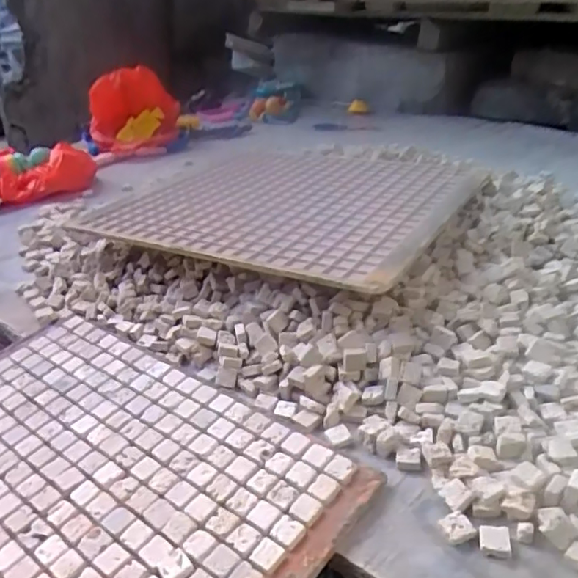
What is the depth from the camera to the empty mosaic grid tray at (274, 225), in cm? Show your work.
Edge pixels: (79, 215), (437, 233)
Real size across the line of sight ≈ 39.7 cm
Apparent size = √((437 − 79)² + (233 − 215)²) = 358 px
Focal length ≈ 570 px
Distance from the camera = focal length × real size ÷ apparent size = 570 × 39.7 ÷ 358 = 63.2 cm
